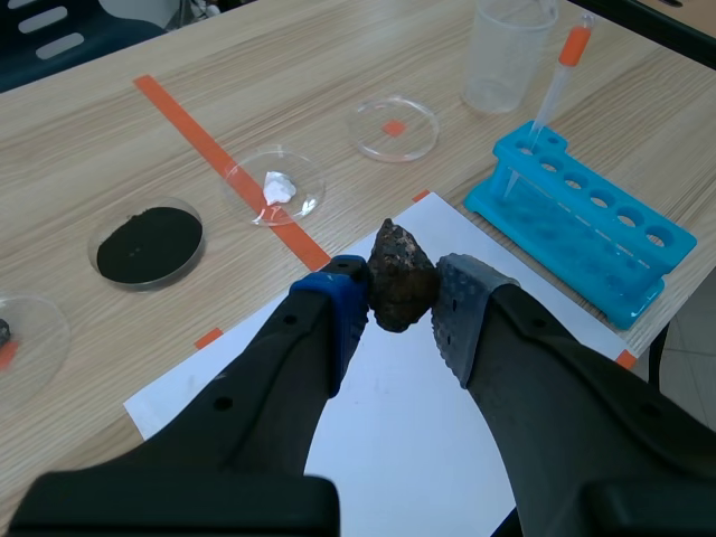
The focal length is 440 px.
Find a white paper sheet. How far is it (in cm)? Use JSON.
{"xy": [404, 444], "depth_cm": 27.4}
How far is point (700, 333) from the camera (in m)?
1.004
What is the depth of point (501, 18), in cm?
42.1
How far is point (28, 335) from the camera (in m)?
0.299
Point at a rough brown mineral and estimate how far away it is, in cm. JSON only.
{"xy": [404, 288], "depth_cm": 13.1}
